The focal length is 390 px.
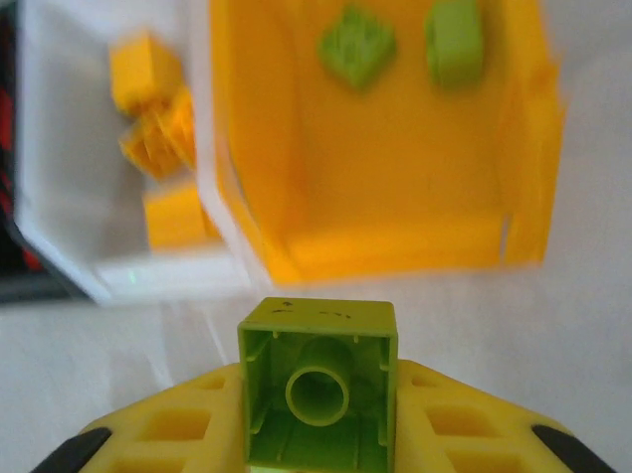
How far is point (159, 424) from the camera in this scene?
0.070 m

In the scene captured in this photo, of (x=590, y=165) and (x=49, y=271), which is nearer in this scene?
(x=590, y=165)

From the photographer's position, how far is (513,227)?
0.148 m

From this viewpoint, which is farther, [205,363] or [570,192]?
[205,363]

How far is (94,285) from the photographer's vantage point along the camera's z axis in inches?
8.89

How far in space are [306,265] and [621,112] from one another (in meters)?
0.161

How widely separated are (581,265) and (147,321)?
254 millimetres

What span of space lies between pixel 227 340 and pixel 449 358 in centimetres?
12.9

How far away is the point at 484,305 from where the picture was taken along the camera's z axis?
7.55 inches

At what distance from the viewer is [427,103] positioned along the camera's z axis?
0.207 meters

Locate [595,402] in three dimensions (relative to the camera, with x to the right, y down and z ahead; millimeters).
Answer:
(124, 74, 172)

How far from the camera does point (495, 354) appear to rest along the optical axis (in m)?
0.188

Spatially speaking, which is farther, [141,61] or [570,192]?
[141,61]

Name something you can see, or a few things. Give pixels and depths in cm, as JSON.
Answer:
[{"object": "white bin", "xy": [58, 197], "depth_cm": 21.3}, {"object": "orange-yellow bin", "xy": [396, 247], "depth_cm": 16.6}]

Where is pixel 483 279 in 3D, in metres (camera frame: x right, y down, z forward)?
(0.082, 0.021, 0.193)

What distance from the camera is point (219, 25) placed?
0.164m

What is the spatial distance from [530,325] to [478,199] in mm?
65

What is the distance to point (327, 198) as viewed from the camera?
21.9 centimetres
